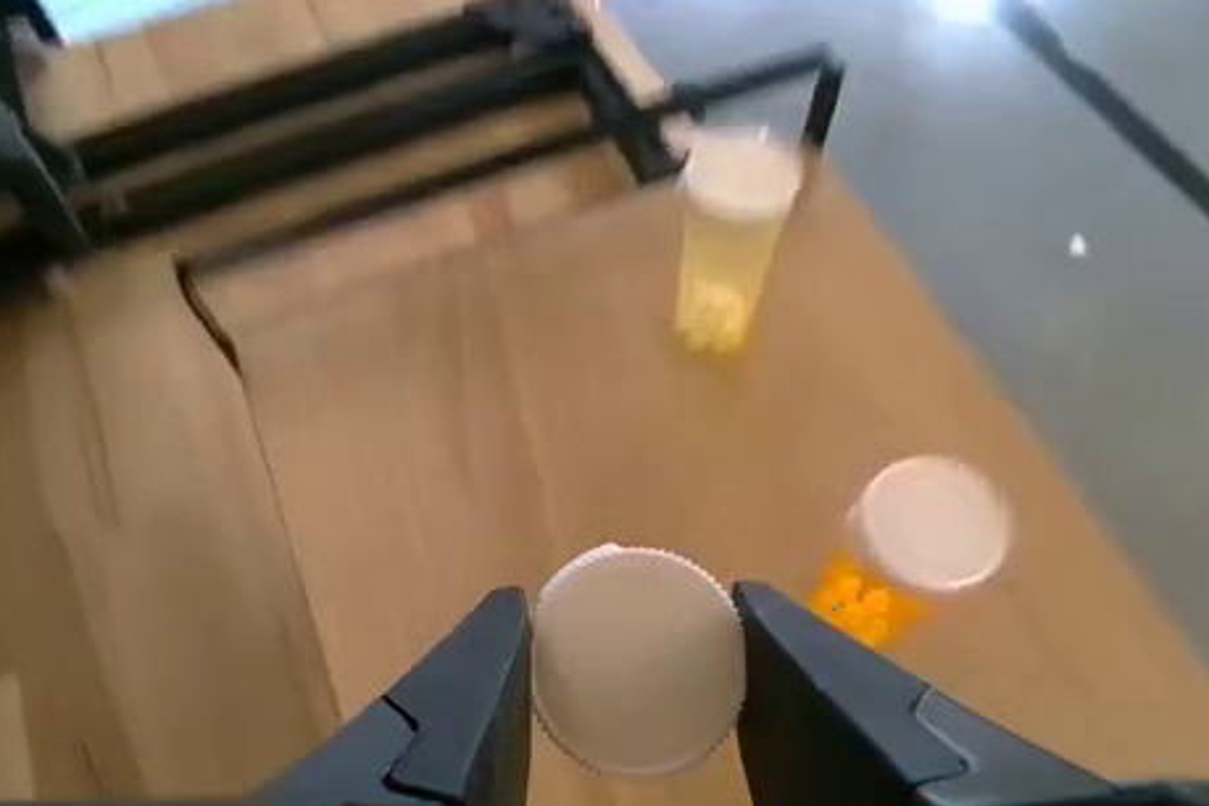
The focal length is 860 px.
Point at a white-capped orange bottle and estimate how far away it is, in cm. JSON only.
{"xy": [636, 657], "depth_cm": 9.8}
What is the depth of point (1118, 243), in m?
1.48
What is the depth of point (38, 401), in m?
0.42
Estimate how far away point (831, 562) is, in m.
0.21
